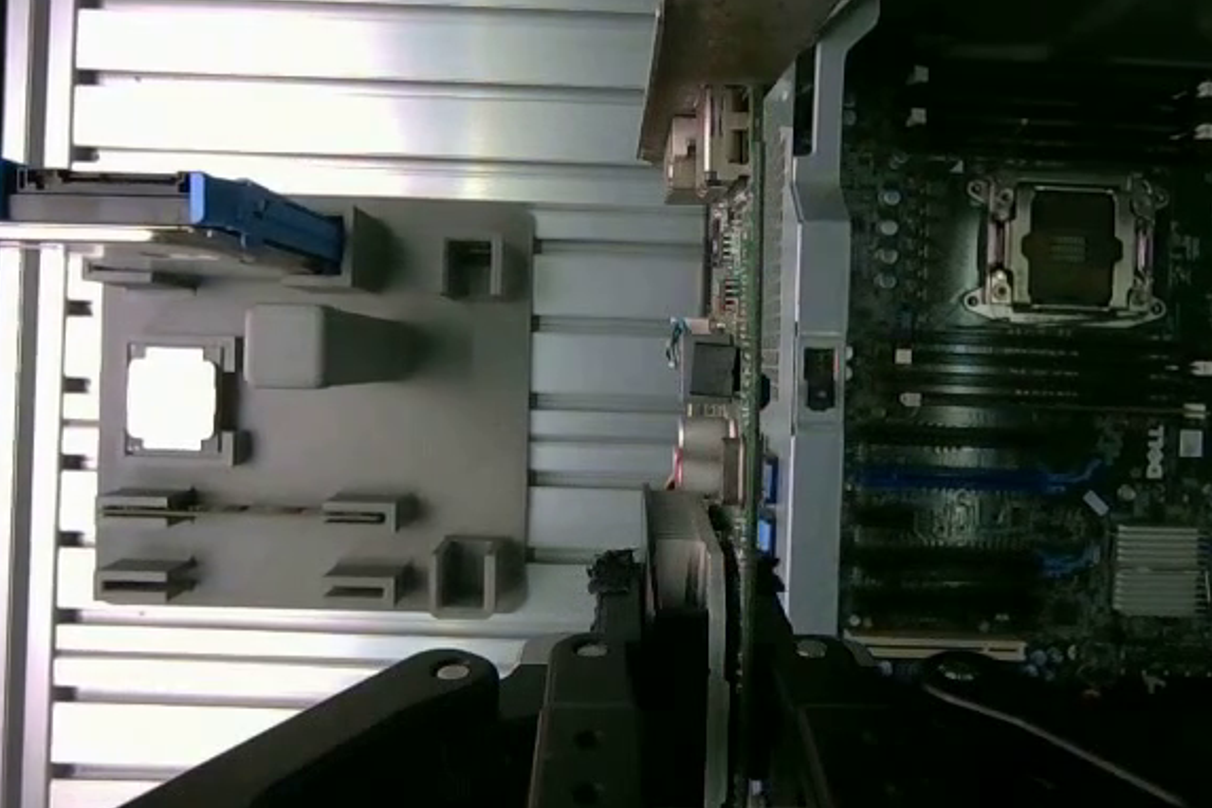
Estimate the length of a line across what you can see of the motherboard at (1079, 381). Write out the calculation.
Physical size ≈ 30.5 cm
Opposite edges: (1078, 679), (1081, 66)
Size in pixels = √((1081 − 1078)² + (679 − 66)²) = 613 px
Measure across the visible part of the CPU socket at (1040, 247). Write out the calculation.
Physical size ≈ 8.7 cm
Opposite edges: (979, 246), (1150, 251)
Size in pixels = √((1150 − 979)² + (251 − 246)²) = 171 px
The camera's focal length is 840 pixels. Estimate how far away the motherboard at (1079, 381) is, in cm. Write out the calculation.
Distance from the camera = focal length × physical size ÷ size in pixels = 840 × 30.5 ÷ 613 = 41.8 cm
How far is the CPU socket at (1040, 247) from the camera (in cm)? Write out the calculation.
Distance from the camera = focal length × physical size ÷ size in pixels = 840 × 8.7 ÷ 171 = 42.7 cm
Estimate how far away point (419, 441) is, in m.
0.421
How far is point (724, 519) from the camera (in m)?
0.141
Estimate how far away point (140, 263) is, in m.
0.376
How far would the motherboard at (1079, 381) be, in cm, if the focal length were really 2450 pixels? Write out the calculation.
Distance from the camera = focal length × physical size ÷ size in pixels = 2450 × 30.5 ÷ 613 = 121.9 cm
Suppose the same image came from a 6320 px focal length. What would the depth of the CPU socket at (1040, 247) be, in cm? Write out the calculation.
Distance from the camera = focal length × physical size ÷ size in pixels = 6320 × 8.7 ÷ 171 = 321.5 cm
